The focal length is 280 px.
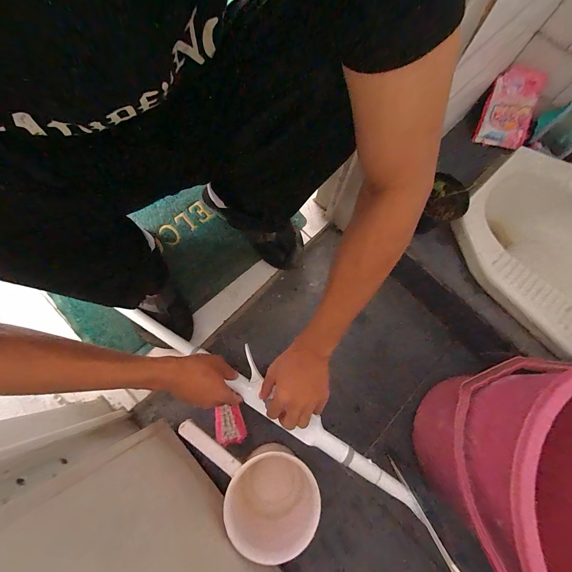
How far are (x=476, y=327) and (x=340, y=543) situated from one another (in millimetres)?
484

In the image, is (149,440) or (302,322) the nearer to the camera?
(149,440)

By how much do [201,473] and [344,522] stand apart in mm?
286

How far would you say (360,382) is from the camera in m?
0.597

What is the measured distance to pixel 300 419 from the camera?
0.396 m

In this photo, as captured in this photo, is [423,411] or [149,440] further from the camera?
[423,411]

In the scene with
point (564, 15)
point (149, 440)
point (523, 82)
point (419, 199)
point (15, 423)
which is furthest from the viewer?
point (523, 82)

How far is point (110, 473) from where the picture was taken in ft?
1.097

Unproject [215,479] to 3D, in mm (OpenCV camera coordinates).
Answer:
(-129, 356, 511)

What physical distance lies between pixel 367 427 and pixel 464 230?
1.440ft

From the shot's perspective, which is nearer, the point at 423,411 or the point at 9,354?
the point at 9,354

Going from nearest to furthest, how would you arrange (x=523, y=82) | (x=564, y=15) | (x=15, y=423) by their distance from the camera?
(x=15, y=423) → (x=564, y=15) → (x=523, y=82)

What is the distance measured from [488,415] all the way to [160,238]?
26.41 inches

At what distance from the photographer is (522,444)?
0.303 meters

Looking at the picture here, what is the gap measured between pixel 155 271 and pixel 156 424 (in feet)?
0.876

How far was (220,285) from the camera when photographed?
0.602 m

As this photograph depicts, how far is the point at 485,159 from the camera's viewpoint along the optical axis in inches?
25.04

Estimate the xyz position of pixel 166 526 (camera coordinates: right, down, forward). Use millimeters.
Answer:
(-152, 306, 352)

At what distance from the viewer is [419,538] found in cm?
50.8

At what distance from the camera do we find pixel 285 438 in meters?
0.563

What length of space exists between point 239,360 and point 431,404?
0.390 metres

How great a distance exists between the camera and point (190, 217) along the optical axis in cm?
63.2

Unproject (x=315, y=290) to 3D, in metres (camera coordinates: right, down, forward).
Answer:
(0.067, 0.011, 0.637)
